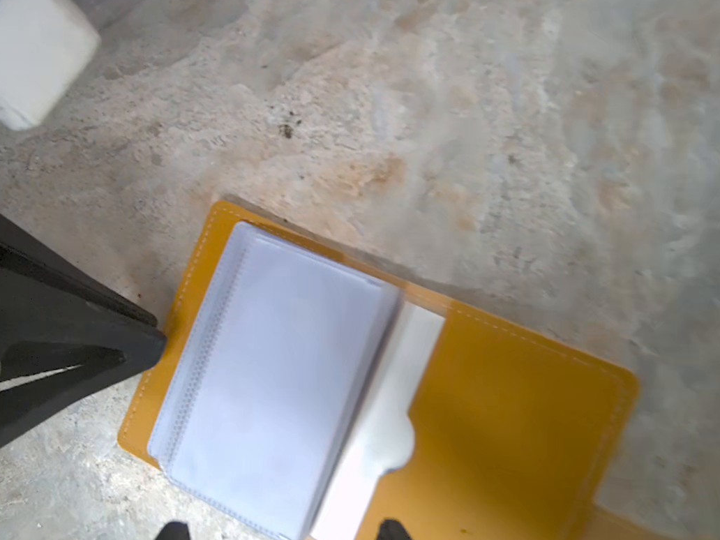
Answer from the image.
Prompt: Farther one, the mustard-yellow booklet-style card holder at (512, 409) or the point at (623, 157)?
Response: the point at (623, 157)

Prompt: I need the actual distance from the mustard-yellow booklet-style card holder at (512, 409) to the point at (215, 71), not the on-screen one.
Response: 17.3 centimeters

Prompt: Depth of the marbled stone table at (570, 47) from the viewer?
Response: 19.8 centimeters

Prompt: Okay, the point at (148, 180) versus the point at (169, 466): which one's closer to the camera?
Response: the point at (169, 466)

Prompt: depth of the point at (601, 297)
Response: 18.7 centimeters

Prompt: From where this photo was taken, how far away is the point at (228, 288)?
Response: 17.9 centimeters

